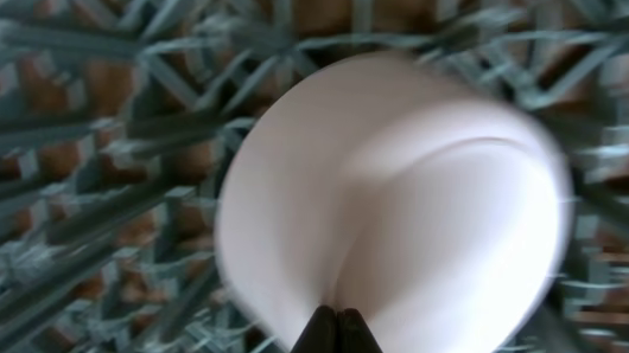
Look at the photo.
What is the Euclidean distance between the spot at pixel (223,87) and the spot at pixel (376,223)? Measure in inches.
around 4.7 in
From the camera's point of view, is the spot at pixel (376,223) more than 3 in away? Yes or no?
yes
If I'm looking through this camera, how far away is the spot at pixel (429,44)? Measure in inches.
around 6.8 in
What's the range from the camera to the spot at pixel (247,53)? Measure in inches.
around 7.2 in
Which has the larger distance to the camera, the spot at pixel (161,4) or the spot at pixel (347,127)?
the spot at pixel (161,4)
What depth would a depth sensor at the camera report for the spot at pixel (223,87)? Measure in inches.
around 7.5 in
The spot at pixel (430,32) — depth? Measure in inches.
around 6.8 in
